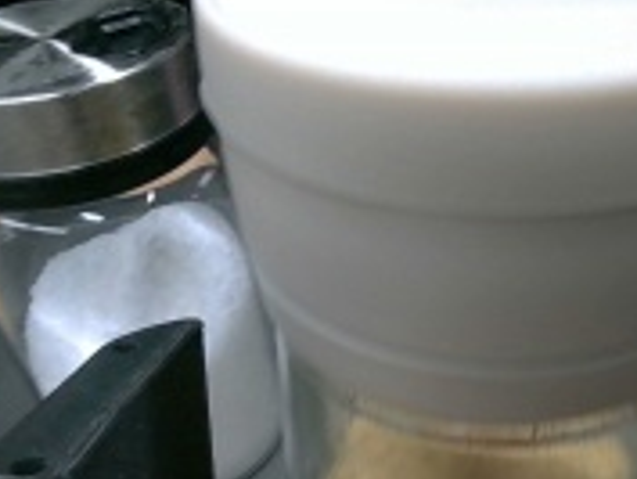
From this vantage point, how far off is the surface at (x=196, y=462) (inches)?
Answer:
roughly 3.8 in
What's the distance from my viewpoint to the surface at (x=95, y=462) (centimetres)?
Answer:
roughly 7.2 cm
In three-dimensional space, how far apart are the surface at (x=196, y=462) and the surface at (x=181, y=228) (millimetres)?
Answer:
roughly 71 mm
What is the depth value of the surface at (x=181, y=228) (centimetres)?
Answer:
roughly 15.9 cm
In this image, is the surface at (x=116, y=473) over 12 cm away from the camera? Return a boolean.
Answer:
false
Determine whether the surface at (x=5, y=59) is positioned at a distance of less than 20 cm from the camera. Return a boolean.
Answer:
true
